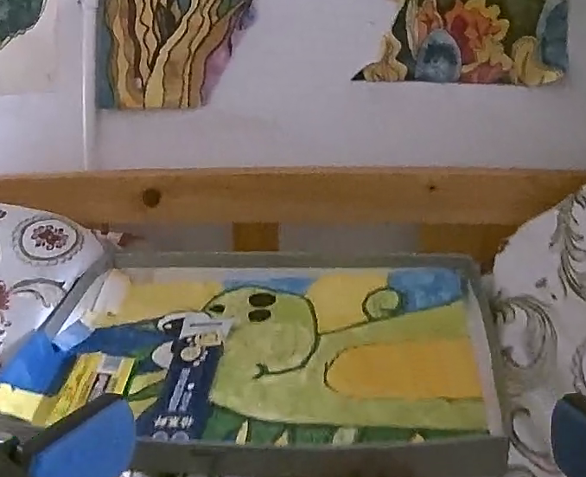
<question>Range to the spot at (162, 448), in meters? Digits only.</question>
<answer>0.388</answer>
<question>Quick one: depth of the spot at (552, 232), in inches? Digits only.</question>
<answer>20.9</answer>
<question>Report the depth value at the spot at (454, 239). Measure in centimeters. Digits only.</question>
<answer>63.9</answer>
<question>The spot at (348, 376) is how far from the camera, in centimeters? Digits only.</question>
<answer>48.0</answer>
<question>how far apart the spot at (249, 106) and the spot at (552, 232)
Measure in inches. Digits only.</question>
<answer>13.8</answer>
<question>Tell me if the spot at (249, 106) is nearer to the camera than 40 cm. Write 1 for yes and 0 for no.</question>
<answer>0</answer>
